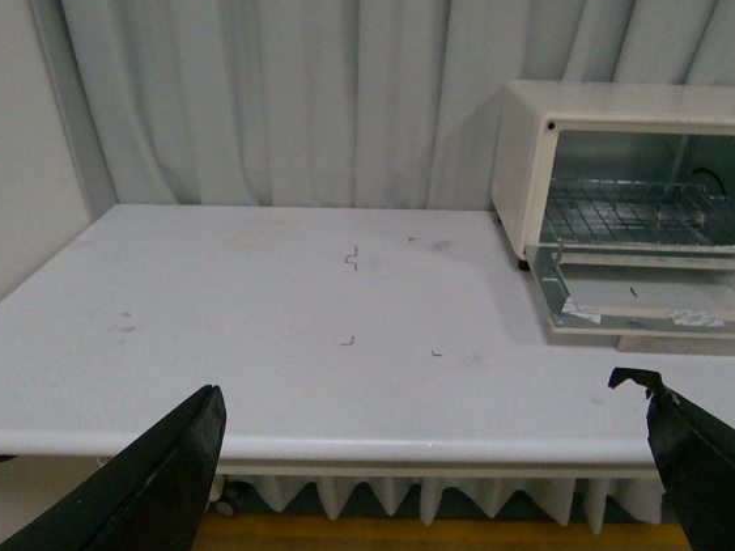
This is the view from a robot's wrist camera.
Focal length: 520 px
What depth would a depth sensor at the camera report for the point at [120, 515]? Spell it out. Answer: three inches
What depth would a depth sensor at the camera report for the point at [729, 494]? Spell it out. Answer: three inches
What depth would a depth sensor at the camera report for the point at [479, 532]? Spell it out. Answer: thirty-seven inches
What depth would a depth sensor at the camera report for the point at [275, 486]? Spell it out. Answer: thirty-four inches
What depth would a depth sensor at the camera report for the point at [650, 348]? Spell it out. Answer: twenty inches
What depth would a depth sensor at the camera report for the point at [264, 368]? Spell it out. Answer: twenty inches
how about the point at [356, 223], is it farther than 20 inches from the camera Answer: yes
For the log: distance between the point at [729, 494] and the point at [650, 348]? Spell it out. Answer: nineteen inches
